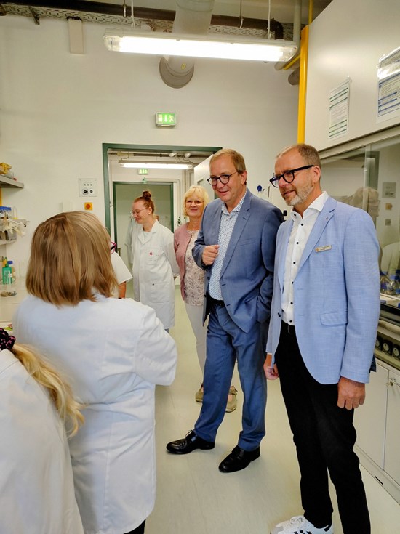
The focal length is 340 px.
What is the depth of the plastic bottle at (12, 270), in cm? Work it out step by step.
Edge pixels: (10, 259), (13, 282)
Actual size: about 23.6 cm
Size in pixels = sqrt((13 - 10)^2 + (282 - 259)^2) = 23 px
Distance = focal length * actual size / size in pixels = 340 * 23.6 / 23 = 348.9 cm
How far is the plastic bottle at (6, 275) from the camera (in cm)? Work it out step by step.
Edge pixels: (7, 262), (7, 285)
Actual size: about 21.6 cm
Size in pixels = 285 - 262 = 23 px
Distance = focal length * actual size / size in pixels = 340 * 21.6 / 23 = 319.3 cm
